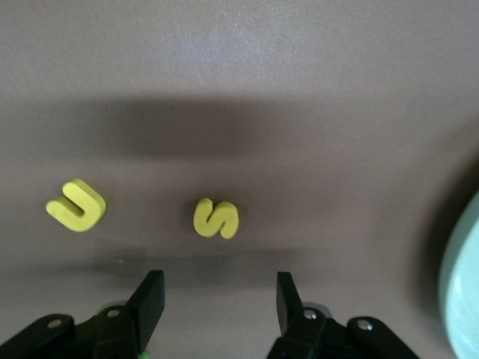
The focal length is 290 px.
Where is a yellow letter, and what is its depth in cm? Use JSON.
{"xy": [223, 220], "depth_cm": 15.9}
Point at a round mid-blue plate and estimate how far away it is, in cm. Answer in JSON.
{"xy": [459, 267], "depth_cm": 15.0}
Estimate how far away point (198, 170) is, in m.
0.157
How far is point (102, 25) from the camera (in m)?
0.134
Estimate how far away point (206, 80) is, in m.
0.144
